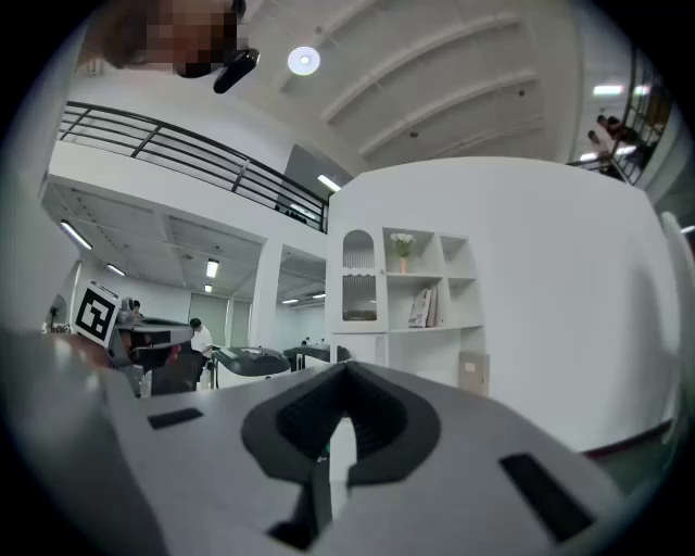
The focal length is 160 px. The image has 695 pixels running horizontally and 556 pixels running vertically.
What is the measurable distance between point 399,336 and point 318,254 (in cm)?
175.0

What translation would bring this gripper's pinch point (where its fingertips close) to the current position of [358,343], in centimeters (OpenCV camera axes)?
(12.6, 66.9, 167.5)

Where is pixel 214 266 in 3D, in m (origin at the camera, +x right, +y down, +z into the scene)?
(-2.534, -0.252, 2.598)

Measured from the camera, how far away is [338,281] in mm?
872

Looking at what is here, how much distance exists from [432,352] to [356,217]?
6.377 ft

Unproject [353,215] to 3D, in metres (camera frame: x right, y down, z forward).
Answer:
(0.076, -0.968, 2.369)

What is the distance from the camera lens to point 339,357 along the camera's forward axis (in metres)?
1.53

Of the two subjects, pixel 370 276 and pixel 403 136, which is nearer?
pixel 370 276

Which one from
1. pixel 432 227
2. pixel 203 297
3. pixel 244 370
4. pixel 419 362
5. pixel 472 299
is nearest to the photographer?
pixel 244 370

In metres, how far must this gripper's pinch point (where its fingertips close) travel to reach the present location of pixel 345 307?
0.74

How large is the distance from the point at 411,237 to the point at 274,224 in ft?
5.97

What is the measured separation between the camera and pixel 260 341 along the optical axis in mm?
1636

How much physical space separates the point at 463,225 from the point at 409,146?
4.59 metres

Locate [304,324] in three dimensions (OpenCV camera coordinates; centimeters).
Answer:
(-186.8, 189.2, 674.4)

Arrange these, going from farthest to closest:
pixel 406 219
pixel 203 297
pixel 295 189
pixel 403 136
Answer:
pixel 203 297, pixel 403 136, pixel 295 189, pixel 406 219

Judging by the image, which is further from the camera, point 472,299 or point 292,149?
point 292,149

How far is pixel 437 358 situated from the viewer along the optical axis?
1163 mm

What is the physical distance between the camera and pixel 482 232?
3.504 feet

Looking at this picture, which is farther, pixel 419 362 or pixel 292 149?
pixel 292 149

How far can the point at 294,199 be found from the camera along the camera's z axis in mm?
2692

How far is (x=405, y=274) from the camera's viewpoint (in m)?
0.94

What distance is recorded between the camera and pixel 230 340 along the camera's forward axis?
5.37 metres

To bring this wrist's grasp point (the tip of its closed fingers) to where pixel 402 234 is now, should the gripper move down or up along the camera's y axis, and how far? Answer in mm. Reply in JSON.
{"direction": "up", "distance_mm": 341}

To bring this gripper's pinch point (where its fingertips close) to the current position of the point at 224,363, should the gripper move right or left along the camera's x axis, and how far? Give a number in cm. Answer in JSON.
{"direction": "left", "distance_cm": 82.5}

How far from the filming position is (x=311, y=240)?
2502mm

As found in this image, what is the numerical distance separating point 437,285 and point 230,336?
7.10m

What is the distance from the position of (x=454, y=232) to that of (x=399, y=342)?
1.08 metres
